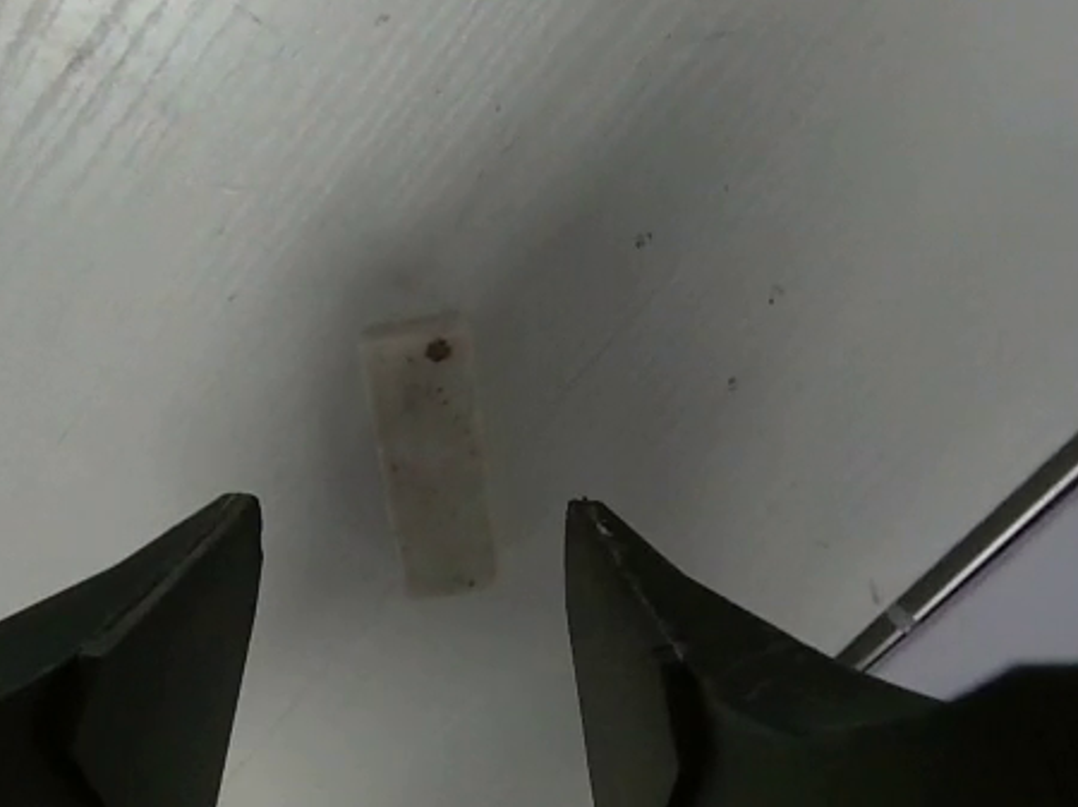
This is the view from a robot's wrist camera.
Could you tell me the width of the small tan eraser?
around 1.9 centimetres
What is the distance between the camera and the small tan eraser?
around 16.6 centimetres
